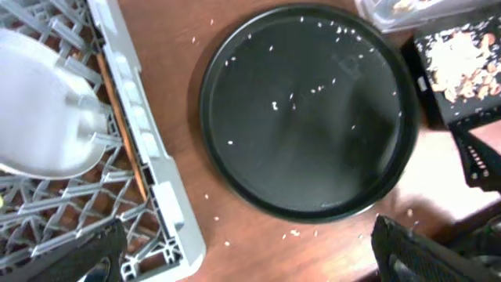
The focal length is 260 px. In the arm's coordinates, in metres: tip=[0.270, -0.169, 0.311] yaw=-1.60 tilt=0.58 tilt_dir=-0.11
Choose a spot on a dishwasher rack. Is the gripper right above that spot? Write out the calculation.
Dishwasher rack: pixel (52, 211)
Going straight down, the gripper lands at: (239, 186)
Error right in the image ≈ -0.282 m
Error up in the image ≈ -0.041 m
Image right, in the arm's axes = (cos(yaw), sin(yaw)) = (cos(-1.60), sin(-1.60)) = (-0.029, -1.000)
Image up, in the arm's axes = (-sin(yaw), cos(yaw)) = (1.000, -0.029)
Move = error right × image right + error up × image up = -0.282 × (-0.029, -1.000) + (-0.041) × (1.000, -0.029) = (-0.033, 0.283) m
Target = tip + move = (0.270, -0.169) + (-0.033, 0.283) = (0.237, 0.114) m
Length of the move = √((-0.033)² + 0.283²) = 0.285 m
Lined up (within 0.02 m)? 0.285 ≥ 0.02, so no
